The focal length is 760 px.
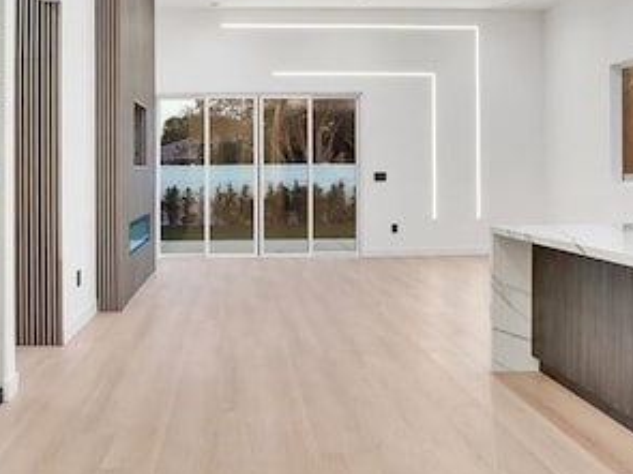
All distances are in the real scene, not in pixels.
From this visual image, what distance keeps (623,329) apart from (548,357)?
0.84 metres

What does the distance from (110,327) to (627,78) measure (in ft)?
21.2

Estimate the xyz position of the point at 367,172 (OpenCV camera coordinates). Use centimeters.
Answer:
(67, -88, 1029)

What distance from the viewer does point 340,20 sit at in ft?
32.9

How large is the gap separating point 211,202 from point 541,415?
6806 millimetres

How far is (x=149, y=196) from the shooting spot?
27.3 feet

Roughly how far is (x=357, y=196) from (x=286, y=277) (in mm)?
2345

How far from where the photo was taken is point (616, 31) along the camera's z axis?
28.4 ft

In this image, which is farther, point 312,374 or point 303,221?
point 303,221

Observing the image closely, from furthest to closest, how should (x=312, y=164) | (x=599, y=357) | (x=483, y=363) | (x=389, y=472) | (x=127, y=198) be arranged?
1. (x=312, y=164)
2. (x=127, y=198)
3. (x=483, y=363)
4. (x=599, y=357)
5. (x=389, y=472)

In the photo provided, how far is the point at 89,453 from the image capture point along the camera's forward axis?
3.12m

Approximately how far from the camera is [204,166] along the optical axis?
32.7ft

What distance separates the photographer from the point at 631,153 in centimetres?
890

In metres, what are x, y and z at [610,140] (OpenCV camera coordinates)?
(3.31, -1.13, 9.03)

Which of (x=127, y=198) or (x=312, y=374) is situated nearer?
(x=312, y=374)

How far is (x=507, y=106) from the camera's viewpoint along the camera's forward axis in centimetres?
1054

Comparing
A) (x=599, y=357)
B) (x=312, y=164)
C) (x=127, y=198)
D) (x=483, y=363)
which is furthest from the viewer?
(x=312, y=164)

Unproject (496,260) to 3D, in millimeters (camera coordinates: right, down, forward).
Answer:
(1041, 123, 4662)

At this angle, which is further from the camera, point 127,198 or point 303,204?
point 303,204

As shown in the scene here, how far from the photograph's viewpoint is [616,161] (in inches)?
357

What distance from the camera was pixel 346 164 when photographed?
10.3 metres

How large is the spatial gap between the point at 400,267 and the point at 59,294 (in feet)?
16.8

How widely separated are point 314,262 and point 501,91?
349cm
